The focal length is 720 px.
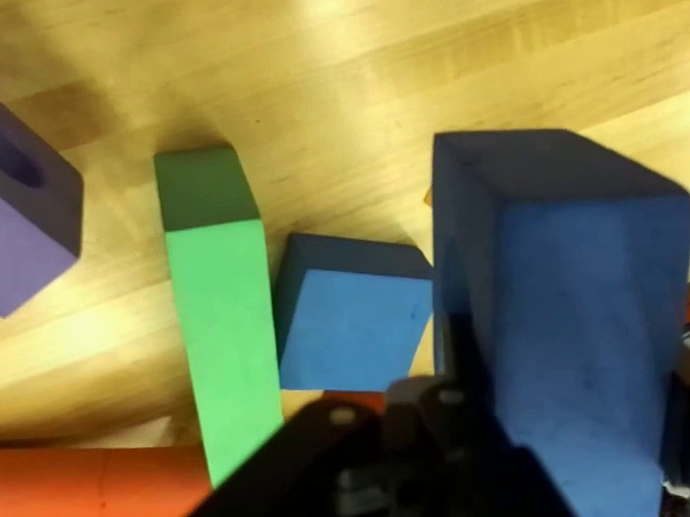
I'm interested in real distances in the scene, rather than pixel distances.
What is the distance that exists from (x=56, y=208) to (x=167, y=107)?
70 mm

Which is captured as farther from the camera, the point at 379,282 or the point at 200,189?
the point at 379,282

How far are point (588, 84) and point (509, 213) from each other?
0.28 m

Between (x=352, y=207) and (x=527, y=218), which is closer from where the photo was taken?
(x=527, y=218)

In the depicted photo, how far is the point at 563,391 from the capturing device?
0.13 m

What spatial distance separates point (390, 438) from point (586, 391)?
1.60 inches

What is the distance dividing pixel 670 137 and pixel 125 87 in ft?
0.98

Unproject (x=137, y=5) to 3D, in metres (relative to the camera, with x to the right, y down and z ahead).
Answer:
(-0.082, -0.102, 0.304)

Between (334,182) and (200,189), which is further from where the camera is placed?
(334,182)

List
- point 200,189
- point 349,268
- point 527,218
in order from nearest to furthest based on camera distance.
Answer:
point 527,218 < point 200,189 < point 349,268

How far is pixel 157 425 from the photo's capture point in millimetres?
414

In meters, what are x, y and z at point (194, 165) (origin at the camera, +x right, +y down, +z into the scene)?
(-0.065, -0.041, 0.325)

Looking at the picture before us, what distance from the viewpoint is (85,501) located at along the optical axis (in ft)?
1.21

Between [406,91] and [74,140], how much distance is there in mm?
151

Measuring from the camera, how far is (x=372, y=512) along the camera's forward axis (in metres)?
0.12

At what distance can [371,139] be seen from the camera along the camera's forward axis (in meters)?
0.36

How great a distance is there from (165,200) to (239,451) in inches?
4.83

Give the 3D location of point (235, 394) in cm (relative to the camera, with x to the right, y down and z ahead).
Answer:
(-4.7, 6.0, 32.1)

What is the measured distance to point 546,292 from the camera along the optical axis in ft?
0.41

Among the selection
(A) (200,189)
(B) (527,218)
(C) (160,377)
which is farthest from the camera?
(C) (160,377)

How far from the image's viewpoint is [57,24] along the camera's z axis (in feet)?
0.99

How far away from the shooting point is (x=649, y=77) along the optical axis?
383 mm

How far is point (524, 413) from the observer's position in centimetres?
13.3
